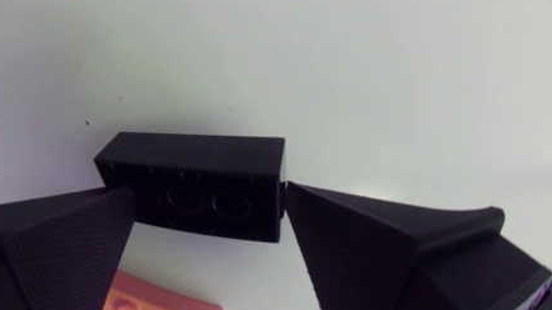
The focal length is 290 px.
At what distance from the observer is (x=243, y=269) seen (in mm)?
126

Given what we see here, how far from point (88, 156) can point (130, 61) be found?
4.9cm

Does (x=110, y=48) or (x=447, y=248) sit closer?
(x=447, y=248)

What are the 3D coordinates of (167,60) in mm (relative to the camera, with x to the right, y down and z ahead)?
(-49, -43, 120)

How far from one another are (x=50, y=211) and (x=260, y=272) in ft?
0.316

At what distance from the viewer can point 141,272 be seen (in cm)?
11.6

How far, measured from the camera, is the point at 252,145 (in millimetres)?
99

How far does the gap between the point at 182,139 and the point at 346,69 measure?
8.8 centimetres

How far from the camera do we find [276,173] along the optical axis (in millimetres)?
87

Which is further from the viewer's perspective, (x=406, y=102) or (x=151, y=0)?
(x=406, y=102)

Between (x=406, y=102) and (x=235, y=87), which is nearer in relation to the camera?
(x=235, y=87)

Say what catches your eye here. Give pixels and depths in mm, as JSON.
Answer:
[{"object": "black brick", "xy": [190, 160], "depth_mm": 90}]

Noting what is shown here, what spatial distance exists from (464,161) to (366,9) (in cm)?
11.1

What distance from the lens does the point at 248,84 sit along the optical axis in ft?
0.419

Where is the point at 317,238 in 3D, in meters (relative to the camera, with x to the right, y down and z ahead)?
(0.014, 0.027, 0.093)

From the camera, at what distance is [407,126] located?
5.75 inches

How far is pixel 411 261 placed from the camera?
5.5cm

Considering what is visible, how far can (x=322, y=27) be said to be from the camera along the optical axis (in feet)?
0.448
